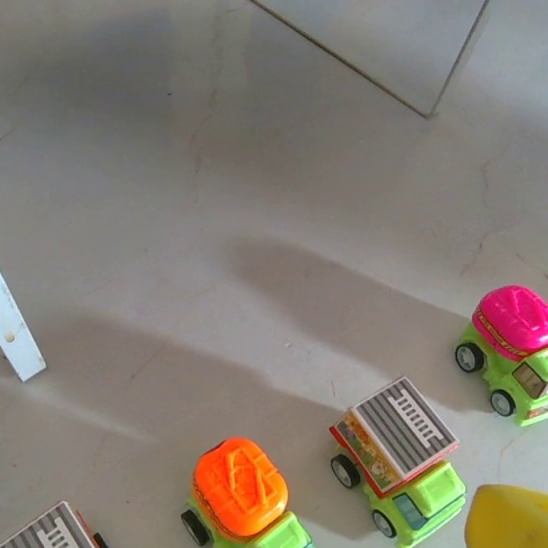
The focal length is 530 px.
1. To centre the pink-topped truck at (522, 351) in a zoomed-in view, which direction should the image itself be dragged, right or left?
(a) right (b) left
b
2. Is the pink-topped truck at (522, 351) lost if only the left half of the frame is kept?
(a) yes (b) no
a
